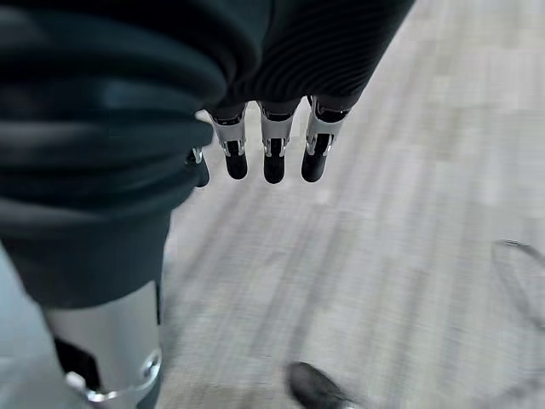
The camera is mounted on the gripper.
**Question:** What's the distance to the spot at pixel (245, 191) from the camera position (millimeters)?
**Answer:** Looks like 682 mm.

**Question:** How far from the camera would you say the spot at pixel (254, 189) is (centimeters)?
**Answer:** It's roughly 68.4 cm from the lens.

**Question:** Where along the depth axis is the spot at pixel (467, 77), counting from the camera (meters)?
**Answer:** Estimated at 0.808 m.

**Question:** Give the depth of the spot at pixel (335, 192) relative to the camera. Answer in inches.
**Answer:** It's roughly 26.3 in from the lens.

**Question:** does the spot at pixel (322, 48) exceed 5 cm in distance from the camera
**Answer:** yes

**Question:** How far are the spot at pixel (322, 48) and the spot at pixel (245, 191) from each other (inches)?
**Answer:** 24.1 in

